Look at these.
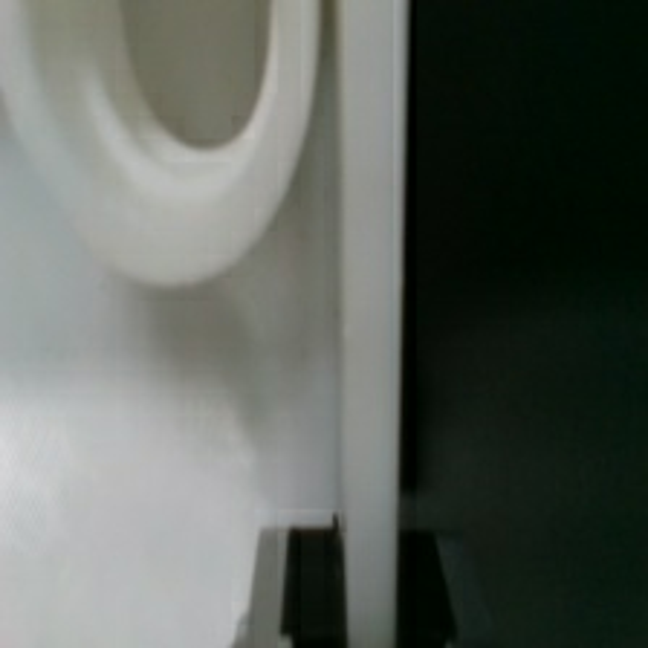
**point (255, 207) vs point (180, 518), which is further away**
point (180, 518)

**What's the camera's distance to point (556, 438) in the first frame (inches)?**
~3.7 inches

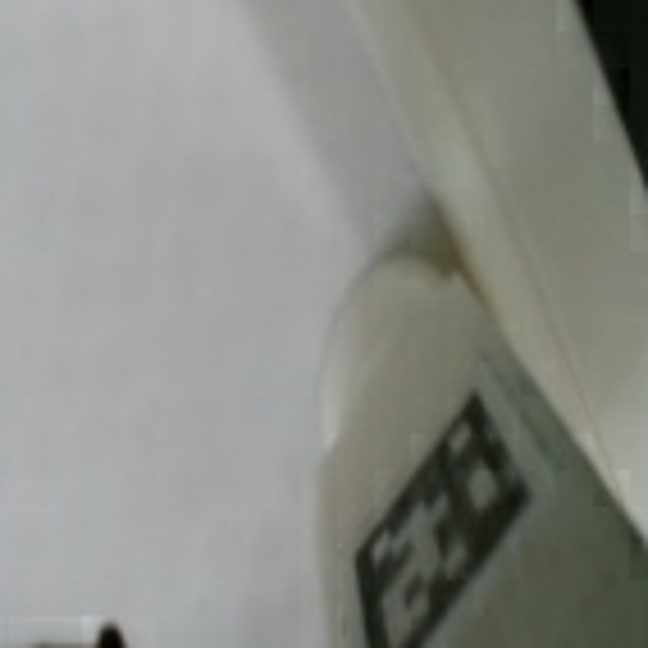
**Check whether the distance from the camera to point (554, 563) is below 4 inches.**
yes

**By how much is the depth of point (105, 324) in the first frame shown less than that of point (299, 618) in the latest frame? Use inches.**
2.6 inches

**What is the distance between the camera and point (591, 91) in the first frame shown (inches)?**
~3.1 inches

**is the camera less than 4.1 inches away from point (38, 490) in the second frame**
no

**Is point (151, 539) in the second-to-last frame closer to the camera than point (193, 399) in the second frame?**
yes

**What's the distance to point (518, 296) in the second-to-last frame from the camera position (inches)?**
~3.4 inches

